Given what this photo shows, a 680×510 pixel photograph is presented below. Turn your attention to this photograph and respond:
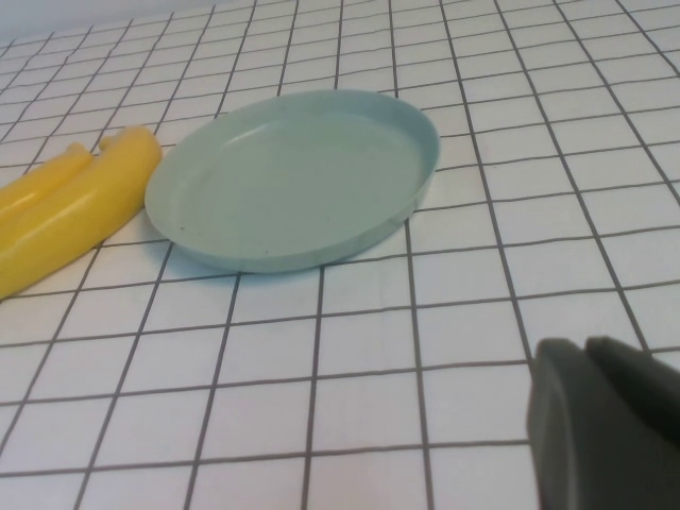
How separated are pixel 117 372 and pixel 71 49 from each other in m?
0.533

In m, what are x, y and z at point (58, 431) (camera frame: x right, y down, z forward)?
(-0.133, 0.078, 0.310)

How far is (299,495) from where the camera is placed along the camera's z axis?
261 millimetres

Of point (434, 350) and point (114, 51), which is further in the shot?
point (114, 51)

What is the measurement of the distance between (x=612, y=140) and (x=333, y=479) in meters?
0.287

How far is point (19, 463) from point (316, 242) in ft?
0.619

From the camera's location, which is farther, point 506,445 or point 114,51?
point 114,51

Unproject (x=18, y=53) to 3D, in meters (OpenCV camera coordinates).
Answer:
(-0.370, -0.250, 0.753)

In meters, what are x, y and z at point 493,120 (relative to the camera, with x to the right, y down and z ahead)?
(0.111, -0.106, 0.460)

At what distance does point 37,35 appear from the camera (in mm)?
790

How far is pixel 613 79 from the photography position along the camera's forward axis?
0.474 metres

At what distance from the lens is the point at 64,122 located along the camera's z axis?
1.937 feet

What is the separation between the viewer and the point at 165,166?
1.464ft

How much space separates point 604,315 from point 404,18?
435 mm

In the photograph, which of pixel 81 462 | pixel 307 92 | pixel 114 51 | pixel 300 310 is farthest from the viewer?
pixel 114 51

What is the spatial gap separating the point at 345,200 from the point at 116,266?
150 millimetres

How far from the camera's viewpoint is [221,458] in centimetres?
28.1

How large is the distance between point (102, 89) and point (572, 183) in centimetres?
45.8

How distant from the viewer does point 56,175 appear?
0.433 meters

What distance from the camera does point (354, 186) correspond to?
41.9cm

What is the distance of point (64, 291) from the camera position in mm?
393

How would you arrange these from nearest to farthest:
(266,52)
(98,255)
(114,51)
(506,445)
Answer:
1. (506,445)
2. (98,255)
3. (266,52)
4. (114,51)

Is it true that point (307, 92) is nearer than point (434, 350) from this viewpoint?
No
